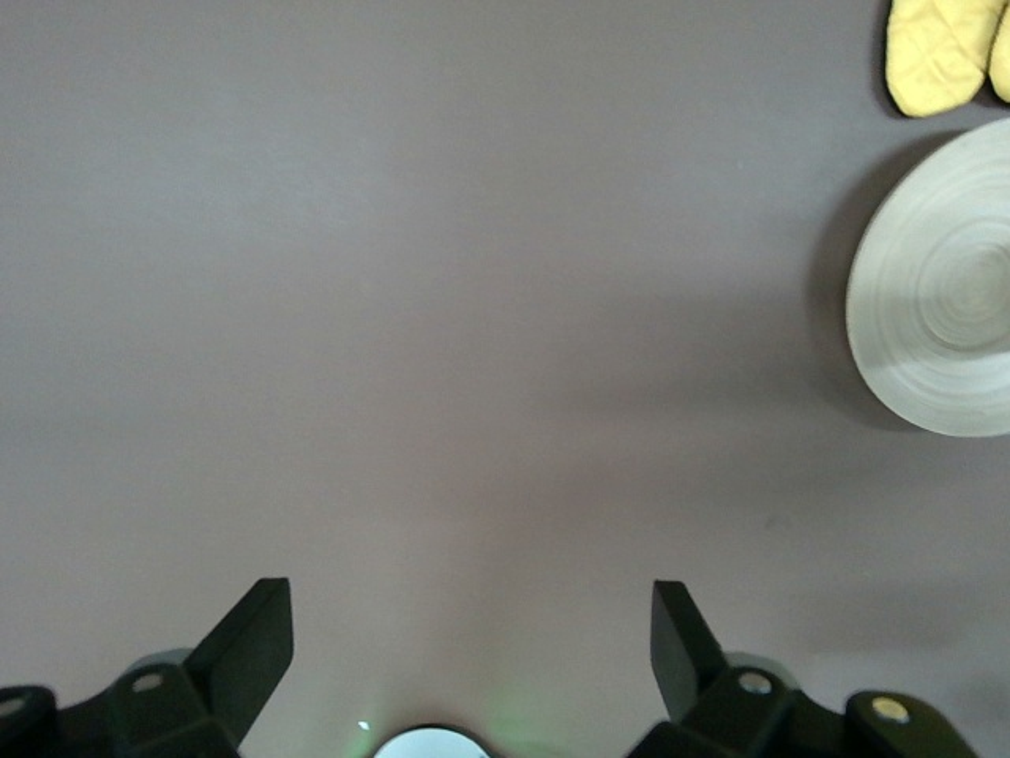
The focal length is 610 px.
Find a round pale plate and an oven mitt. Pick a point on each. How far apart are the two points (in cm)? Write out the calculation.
Round pale plate: pixel (927, 308), depth ≈ 59.2 cm
Oven mitt: pixel (938, 38), depth ≈ 53.8 cm
Offset in the image plane ≈ 23.4 cm
Depth offset = 59.2 - 53.8 = 5.4 cm
Distance = √(offset in the image plane² + depth offset²) = √(23.4² + 5.4²) = 24.0 cm
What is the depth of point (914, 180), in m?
0.546
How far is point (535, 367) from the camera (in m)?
0.608
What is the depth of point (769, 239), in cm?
59.1
